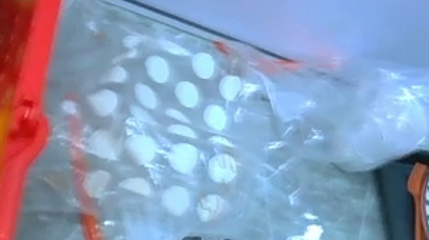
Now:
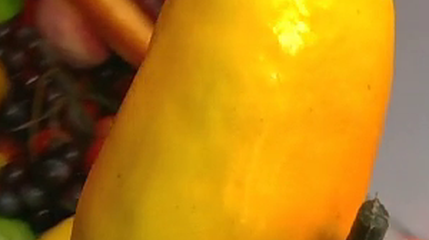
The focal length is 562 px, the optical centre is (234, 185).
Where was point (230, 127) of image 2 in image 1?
out of view
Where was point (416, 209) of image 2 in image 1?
[277, 28]
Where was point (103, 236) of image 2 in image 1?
moved
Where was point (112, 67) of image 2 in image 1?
out of view
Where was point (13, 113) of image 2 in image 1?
out of view
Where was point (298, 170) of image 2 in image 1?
out of view
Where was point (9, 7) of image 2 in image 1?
out of view
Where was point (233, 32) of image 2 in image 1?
out of view
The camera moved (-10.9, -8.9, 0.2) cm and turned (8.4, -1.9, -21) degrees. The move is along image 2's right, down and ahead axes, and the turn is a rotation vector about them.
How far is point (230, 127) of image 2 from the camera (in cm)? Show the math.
Match in image 1: out of view, so can't triangulate
Depth ≈ 8.9 cm
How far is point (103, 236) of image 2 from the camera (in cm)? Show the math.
Match in image 1: it moved, so can't triangulate
Depth ≈ 9.5 cm
